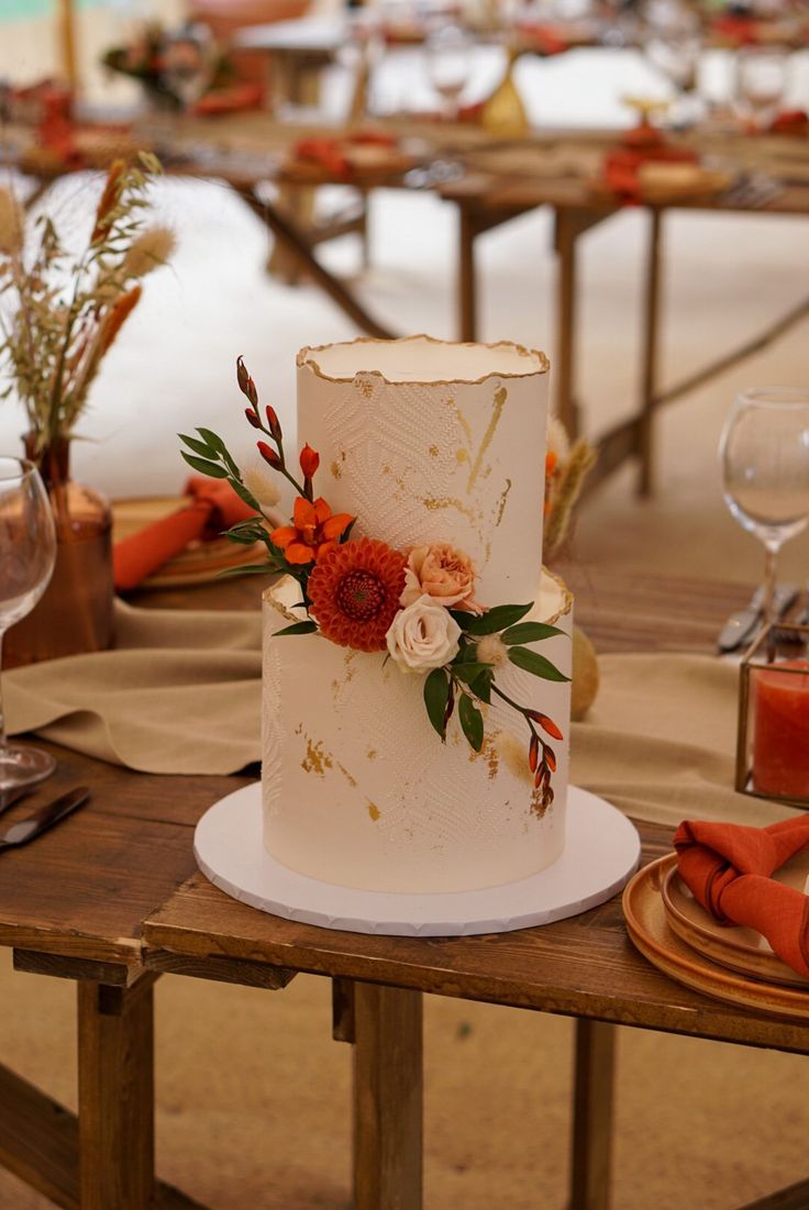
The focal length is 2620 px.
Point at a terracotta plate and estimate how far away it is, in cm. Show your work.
Pixel: (192, 555)
Edges: (113, 511), (259, 562)
Apparent span = sqrt((259 - 113)^2 + (562 - 511)^2) = 155 px
Physical span: about 13.6 cm
Depth = focal length * physical span / apparent span = 2620 * 13.6 / 155 = 229.9 cm
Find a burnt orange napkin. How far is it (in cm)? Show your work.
Pixel: (178, 530)
Edges: (114, 574), (234, 491)
Apparent span = sqrt((234 - 114)^2 + (574 - 491)^2) = 146 px
Physical span: about 12.6 cm
Depth = focal length * physical span / apparent span = 2620 * 12.6 / 146 = 226.1 cm
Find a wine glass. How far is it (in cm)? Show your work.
Pixel: (450, 66)
Edges: (449, 25), (450, 121)
Apparent span = sqrt((450 - 449)^2 + (121 - 25)^2) = 96 px
Physical span: about 16.9 cm
Depth = focal length * physical span / apparent span = 2620 * 16.9 / 96 = 461.2 cm
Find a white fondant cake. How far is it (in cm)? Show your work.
Pixel: (365, 705)
Edges: (403, 888), (438, 342)
Apparent span = sqrt((438 - 403)^2 + (888 - 342)^2) = 547 px
Physical span: about 34.8 cm
Depth = focal length * physical span / apparent span = 2620 * 34.8 / 547 = 166.7 cm
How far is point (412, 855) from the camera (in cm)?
166.9
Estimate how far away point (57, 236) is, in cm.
200.1
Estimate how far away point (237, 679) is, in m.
2.073
